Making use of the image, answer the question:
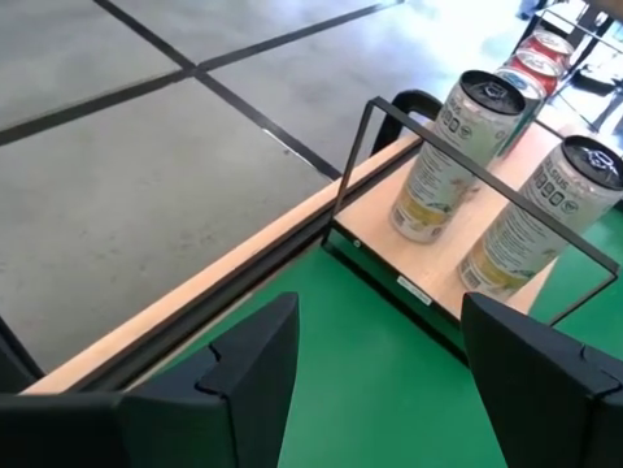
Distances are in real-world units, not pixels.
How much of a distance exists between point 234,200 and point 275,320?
1683 millimetres

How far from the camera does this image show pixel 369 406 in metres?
0.352

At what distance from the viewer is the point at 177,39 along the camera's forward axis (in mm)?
2440

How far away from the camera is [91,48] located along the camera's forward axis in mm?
2217

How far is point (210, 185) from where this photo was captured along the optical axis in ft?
5.774

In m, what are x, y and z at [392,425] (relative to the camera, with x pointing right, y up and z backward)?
(0.068, -0.161, -0.345)

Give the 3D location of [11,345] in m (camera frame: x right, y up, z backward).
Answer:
(-0.504, -0.187, -0.737)

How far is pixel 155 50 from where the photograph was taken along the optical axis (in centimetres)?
233.4

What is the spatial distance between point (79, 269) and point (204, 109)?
1009 mm

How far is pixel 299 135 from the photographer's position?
82.84 inches

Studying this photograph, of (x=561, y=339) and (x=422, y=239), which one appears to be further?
(x=422, y=239)

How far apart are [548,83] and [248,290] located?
387mm

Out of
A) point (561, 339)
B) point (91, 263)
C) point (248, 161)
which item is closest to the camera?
point (561, 339)

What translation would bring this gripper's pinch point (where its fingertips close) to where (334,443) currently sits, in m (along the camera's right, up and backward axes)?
(0.000, -0.146, -0.220)

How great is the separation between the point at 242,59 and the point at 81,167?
1.180m

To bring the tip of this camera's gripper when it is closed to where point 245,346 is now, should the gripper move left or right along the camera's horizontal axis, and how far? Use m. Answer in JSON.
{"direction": "left", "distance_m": 0.030}

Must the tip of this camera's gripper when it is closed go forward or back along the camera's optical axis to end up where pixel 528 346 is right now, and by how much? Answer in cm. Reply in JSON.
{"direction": "back", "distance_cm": 3.6}

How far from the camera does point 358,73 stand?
2634 millimetres

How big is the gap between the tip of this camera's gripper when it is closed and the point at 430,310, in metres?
0.315

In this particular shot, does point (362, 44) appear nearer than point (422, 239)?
No

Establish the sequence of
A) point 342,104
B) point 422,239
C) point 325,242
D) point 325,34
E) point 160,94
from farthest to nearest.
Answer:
point 325,34 > point 342,104 > point 160,94 > point 325,242 > point 422,239

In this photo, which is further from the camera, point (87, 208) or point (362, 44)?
point (362, 44)

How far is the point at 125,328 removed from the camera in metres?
0.346

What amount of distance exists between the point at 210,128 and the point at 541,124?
163.8 cm

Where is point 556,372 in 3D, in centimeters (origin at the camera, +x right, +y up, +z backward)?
(3.9, -2.2, -6.4)

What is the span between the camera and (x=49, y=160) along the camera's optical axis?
1.671m

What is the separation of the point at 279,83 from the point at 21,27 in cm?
129.6
